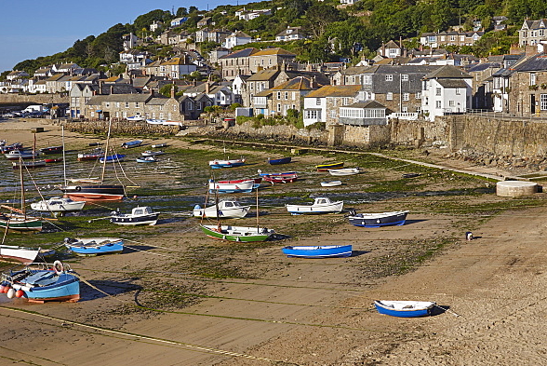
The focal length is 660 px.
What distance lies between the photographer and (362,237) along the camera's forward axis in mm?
27002

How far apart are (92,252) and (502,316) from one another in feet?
51.8

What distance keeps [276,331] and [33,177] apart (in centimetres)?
3929

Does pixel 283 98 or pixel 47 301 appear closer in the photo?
pixel 47 301

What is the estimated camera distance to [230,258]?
2454 centimetres

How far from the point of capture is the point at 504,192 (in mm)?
33701

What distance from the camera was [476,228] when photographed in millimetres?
26746

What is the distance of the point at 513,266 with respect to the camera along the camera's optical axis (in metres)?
20.7

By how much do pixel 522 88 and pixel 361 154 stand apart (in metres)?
14.3

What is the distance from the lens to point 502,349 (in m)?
14.4

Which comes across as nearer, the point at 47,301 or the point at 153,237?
the point at 47,301

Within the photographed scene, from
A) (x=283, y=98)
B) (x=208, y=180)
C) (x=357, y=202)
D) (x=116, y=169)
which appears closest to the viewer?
(x=357, y=202)

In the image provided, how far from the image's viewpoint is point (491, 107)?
62227mm

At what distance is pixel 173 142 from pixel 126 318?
57.8 m

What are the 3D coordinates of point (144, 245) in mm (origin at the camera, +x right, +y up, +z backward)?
(-5201, -2535, -27368)

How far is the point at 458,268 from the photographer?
21097 mm

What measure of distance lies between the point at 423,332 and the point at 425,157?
37.0 m

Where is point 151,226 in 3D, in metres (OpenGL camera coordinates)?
(-5.64, -2.03, -31.26)

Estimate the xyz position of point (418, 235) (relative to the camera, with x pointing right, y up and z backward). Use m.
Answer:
(5.90, -2.13, -26.53)

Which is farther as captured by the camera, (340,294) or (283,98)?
(283,98)

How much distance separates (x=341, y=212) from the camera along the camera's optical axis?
3223 centimetres

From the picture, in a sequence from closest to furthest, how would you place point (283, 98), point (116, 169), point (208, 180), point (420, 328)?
point (420, 328) → point (208, 180) → point (116, 169) → point (283, 98)

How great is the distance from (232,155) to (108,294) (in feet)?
132
